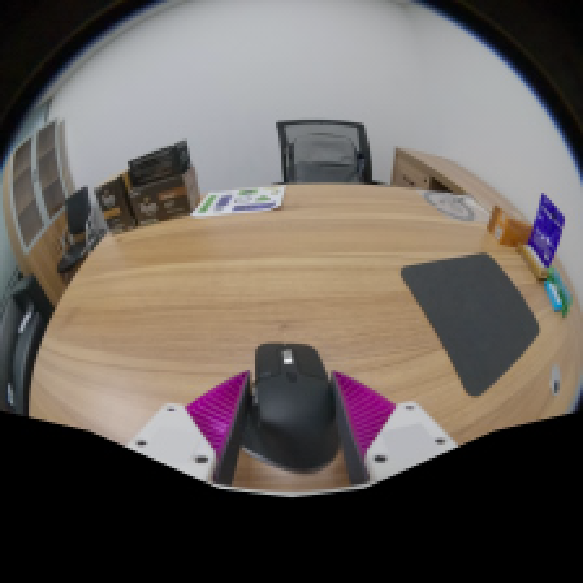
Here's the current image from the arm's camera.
### In three-dimensional space, how far apart are the point at (337,284) and the point at (300,154)? Give it in centimetres. Round it. Reply in plain English.
Around 75cm.

### Depth to the point at (162,326), please. Give it in centimetres. Round it. Reply in plain English.
25cm.

### So is the point at (217,165) further from the camera than 300cm, would you say? Yes or no?
No.

### What is the distance between the camera and the point at (300,154)? Give it in centimetres. Round it. Reply in plain English.
The camera is 80cm from the point at (300,154).

### I want to know how far the point at (386,160) is from the point at (350,196). Give it in centimetres. Round it. Reply in plain English.
Approximately 134cm.

